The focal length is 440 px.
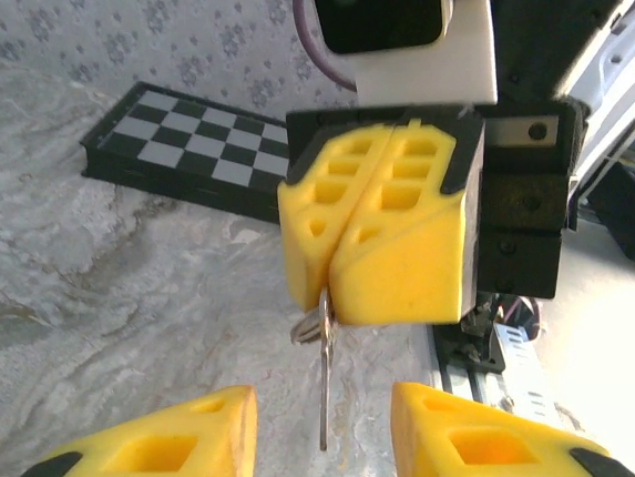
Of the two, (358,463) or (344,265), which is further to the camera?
(358,463)

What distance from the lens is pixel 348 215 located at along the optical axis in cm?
10.6

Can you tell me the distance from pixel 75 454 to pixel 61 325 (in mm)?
319

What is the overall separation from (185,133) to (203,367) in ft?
0.968

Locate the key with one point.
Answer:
(325, 391)

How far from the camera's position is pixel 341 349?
1.295 ft

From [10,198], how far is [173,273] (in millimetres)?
180

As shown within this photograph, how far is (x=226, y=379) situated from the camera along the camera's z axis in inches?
13.38

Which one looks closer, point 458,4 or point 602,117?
point 458,4

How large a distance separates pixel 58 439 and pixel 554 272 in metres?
0.302

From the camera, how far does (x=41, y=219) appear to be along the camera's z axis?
409mm

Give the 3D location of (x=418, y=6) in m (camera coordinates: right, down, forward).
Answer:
(0.032, -0.073, 0.137)

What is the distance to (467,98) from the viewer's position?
15.3cm

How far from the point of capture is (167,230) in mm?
447

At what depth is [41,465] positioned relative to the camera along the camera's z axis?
0.199 ft

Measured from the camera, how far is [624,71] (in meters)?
0.273

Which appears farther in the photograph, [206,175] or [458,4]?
[206,175]

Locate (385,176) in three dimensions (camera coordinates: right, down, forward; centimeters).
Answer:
(1.8, -1.6, 11.5)
